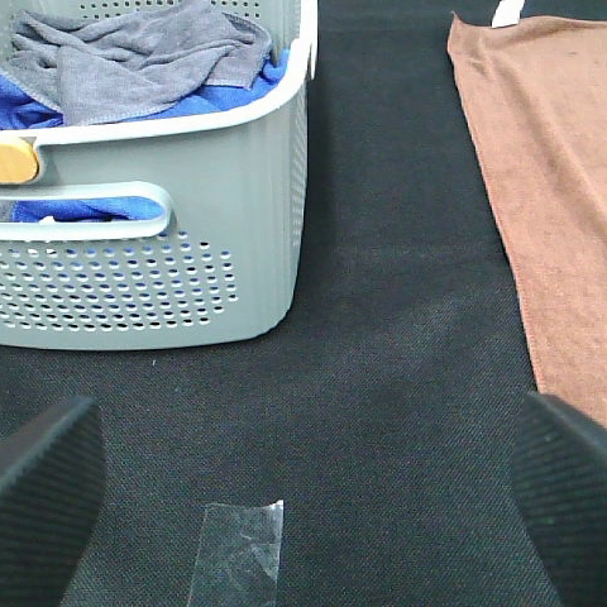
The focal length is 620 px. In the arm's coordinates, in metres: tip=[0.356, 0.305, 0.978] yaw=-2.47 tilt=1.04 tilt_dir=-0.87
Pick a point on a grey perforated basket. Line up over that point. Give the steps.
Grey perforated basket: pixel (197, 275)
Going straight down, the gripper lands: below the image
Gap right in the image ≈ -0.067 m
Gap up in the image ≈ 0.175 m
Image right, in the arm's axes = (cos(yaw), sin(yaw)) = (cos(-2.47), sin(-2.47)) = (-0.783, -0.622)
Image up, in the arm's axes = (-sin(yaw), cos(yaw)) = (0.622, -0.783)
Move = gap right × image right + gap up × image up = -0.067 × (-0.783, -0.622) + 0.175 × (0.622, -0.783) = (0.161, -0.095) m
New position = tip + move = (0.356, 0.305) + (0.161, -0.095) = (0.517, 0.210) m
Distance to move = √(0.161² + (-0.095)²) = 0.187 m
Lined up before moving (within 0.02 m)? 0.187 ≥ 0.02, so no
